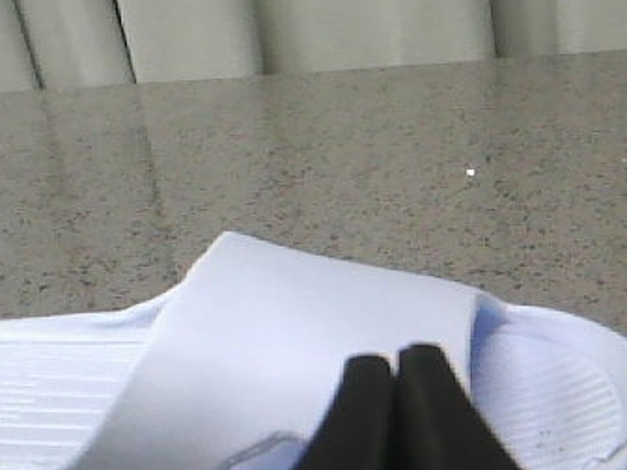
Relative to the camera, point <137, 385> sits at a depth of 21.5 cm.
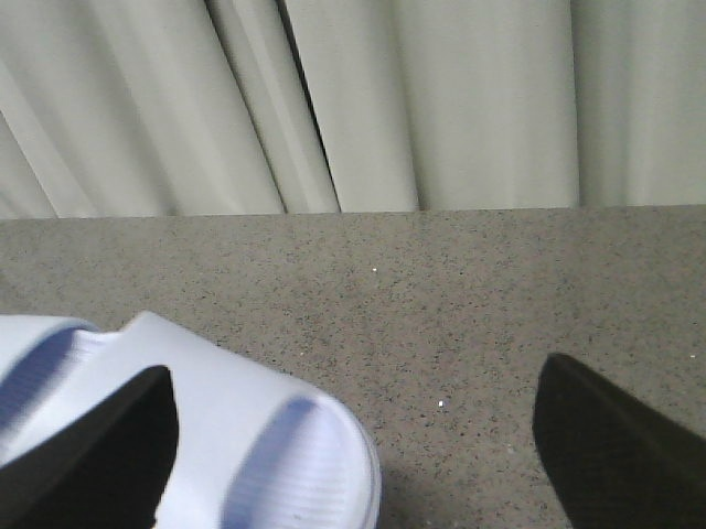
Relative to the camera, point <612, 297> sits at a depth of 44.3 cm.
